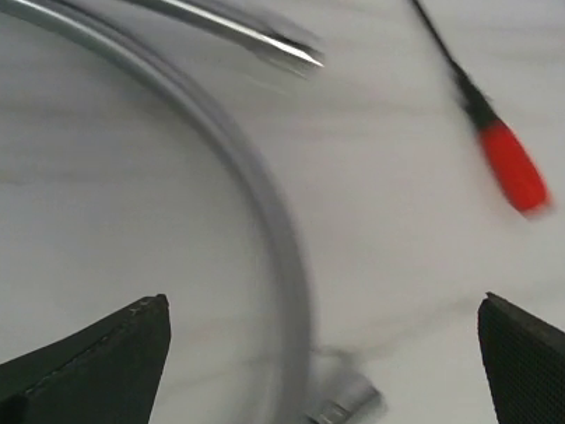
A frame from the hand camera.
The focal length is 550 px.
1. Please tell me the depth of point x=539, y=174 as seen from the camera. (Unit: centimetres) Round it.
~34 centimetres.
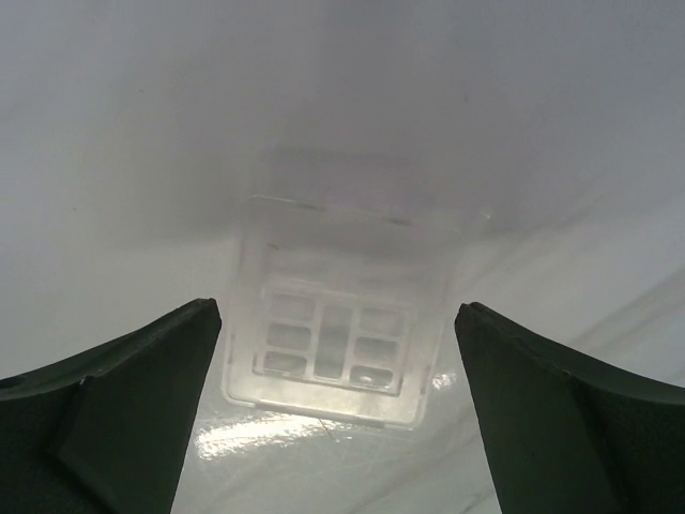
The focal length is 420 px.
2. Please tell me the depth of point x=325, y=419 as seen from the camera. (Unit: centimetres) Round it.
~20 centimetres.
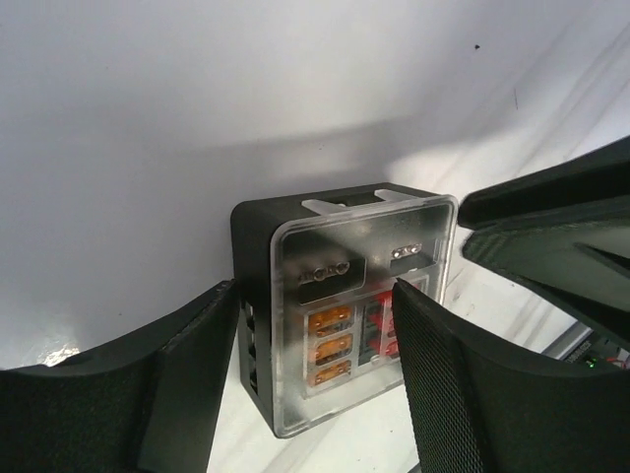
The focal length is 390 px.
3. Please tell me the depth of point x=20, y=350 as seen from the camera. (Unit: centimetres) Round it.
~12 centimetres.
